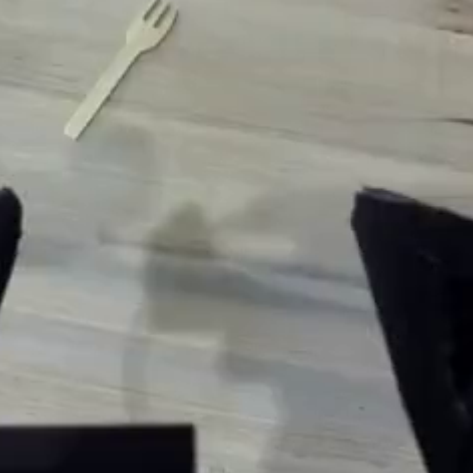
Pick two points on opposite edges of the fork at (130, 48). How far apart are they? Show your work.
Real size ≈ 10.6 cm
Edge pixels: (66, 123), (170, 4)
Apparent size = √((170 - 66)² + (123 - 4)²) = 158 px
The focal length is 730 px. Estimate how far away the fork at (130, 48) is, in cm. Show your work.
Depth = focal length × real size / apparent size = 730 × 10.6 / 158 = 49.0 cm
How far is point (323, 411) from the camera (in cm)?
47.3
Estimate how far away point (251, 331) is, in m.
0.479
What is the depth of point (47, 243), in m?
0.486
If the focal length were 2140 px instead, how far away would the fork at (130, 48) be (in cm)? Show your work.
Depth = focal length × real size / apparent size = 2140 × 10.6 / 158 = 143.6 cm
